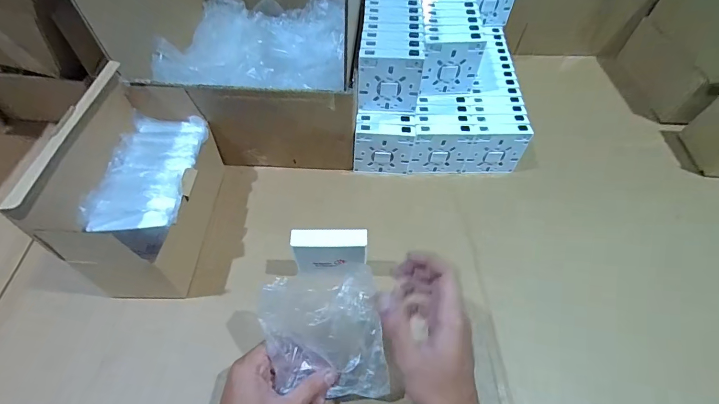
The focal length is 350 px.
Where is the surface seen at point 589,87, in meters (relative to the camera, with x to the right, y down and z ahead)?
(0.453, -0.226, 0.698)

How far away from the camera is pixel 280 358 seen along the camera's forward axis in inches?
13.64

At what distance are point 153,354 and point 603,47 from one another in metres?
0.967

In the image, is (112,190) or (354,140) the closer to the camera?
(112,190)

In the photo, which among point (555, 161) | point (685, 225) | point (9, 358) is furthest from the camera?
point (555, 161)

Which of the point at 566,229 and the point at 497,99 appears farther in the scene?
the point at 566,229

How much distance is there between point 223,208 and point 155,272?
12.2cm

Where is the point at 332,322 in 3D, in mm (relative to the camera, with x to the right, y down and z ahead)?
(-25, 115, 335)

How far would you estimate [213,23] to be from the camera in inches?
21.83

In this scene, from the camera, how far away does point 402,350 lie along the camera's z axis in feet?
0.917

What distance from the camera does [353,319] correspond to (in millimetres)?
349

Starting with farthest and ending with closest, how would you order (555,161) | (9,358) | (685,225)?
(555,161) > (685,225) > (9,358)

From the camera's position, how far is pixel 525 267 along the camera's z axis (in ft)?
1.813

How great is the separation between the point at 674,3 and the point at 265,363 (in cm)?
88.1

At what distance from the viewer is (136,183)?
40.2cm

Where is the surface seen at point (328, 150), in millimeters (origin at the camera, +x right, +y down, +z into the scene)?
(-47, -78, 533)

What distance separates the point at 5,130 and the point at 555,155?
94.5 centimetres

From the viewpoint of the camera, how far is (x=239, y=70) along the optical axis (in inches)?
20.73

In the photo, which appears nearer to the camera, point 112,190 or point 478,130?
point 112,190

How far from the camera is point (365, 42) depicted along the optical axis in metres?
0.474

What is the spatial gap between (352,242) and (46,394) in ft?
1.166

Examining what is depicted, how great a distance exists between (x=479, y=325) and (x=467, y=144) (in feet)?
0.829

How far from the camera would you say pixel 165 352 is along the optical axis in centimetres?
40.4
